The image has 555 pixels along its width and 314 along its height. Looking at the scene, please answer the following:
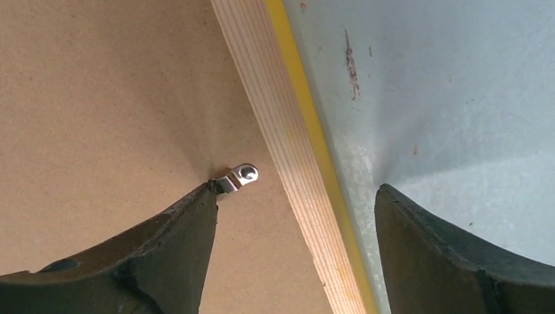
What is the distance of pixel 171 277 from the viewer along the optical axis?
97 millimetres

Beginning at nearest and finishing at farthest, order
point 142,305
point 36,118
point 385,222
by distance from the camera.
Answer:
1. point 142,305
2. point 385,222
3. point 36,118

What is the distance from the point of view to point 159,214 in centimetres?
11.1

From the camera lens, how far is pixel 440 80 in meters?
0.124

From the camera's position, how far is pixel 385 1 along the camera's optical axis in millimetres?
113

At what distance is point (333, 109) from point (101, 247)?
0.278 feet

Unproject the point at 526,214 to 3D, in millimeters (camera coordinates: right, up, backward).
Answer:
(98, -23, -146)

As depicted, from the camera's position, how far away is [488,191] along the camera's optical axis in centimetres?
14.3

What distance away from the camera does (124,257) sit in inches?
3.20

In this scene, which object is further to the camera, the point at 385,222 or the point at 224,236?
the point at 224,236

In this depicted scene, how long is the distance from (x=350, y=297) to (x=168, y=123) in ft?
0.355

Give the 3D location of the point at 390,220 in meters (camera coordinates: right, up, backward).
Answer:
(0.037, -0.021, -0.124)

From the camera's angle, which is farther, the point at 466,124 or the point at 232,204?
the point at 232,204

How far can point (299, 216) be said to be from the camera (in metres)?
0.153

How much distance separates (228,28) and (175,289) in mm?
76

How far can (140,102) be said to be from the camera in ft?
0.488

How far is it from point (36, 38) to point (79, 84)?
2.0 centimetres

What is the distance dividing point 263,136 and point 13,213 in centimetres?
14.0

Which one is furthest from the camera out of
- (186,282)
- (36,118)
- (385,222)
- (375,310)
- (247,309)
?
(247,309)

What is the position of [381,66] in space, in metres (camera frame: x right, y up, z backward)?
(0.034, 0.030, -0.124)

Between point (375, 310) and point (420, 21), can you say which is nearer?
point (420, 21)

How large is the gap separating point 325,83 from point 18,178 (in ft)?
0.493

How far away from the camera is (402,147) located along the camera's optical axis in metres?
0.140
